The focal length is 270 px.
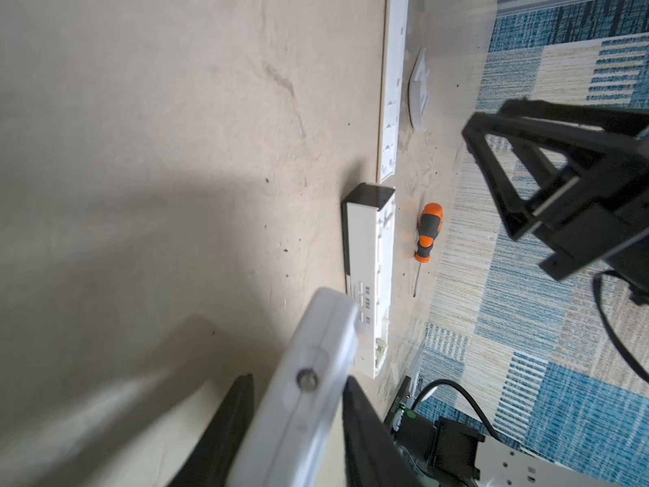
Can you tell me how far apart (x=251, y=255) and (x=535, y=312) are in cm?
76.7

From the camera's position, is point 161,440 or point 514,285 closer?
point 161,440

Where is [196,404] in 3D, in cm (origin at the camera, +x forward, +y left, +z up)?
(9.6, 4.7, -5.5)

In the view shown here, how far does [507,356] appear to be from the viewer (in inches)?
27.97

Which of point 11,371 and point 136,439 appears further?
point 136,439

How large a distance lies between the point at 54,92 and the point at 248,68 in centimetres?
5.3

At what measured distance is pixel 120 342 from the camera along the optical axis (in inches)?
2.65

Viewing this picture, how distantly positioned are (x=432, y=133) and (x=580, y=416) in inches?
28.20

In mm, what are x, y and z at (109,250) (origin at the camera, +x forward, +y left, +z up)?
(60, 52, -2)

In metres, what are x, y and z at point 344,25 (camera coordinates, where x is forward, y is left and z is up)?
(0.125, -0.009, 0.094)

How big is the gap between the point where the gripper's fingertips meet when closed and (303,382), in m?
0.02

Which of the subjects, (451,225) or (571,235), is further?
(451,225)

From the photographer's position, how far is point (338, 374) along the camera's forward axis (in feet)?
0.28

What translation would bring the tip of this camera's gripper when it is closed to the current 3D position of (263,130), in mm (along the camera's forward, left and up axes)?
(0, 11, 86)

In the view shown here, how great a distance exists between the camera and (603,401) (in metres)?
0.64

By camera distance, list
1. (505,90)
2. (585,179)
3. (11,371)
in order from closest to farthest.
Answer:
(11,371) → (585,179) → (505,90)

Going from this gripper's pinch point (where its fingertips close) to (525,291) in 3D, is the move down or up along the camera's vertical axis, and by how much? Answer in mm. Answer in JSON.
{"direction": "down", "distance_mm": 53}

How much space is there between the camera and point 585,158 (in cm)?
15.3

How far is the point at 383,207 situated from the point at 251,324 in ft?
0.30

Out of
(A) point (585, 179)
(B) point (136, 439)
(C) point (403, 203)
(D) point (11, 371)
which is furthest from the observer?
(C) point (403, 203)

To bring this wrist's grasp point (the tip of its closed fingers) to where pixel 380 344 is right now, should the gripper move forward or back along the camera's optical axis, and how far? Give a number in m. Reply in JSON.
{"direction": "forward", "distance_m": 0.143}

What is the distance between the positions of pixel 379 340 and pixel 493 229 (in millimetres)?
582

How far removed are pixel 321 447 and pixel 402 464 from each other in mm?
23

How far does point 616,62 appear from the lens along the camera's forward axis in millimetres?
559

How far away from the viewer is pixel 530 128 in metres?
0.17

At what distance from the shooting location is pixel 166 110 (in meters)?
0.07

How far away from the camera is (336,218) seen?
0.16 meters
